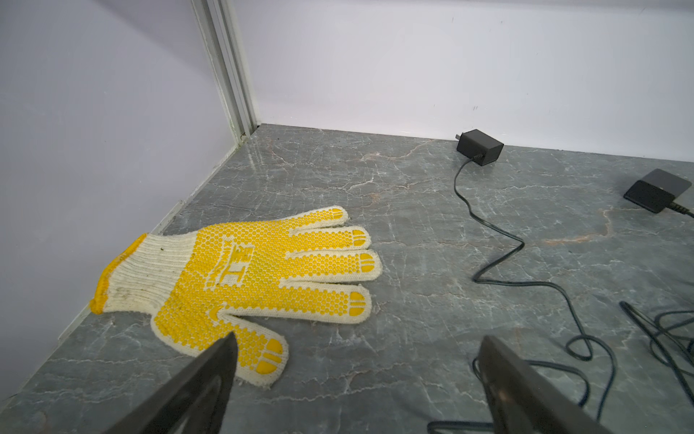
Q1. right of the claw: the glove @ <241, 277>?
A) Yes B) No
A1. B) No

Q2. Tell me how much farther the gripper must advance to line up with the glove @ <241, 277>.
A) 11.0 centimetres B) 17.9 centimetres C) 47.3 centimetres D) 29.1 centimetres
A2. A) 11.0 centimetres

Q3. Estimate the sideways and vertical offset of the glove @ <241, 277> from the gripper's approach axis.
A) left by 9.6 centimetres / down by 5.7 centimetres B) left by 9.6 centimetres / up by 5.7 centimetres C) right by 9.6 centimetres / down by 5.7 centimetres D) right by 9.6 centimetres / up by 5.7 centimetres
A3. A) left by 9.6 centimetres / down by 5.7 centimetres

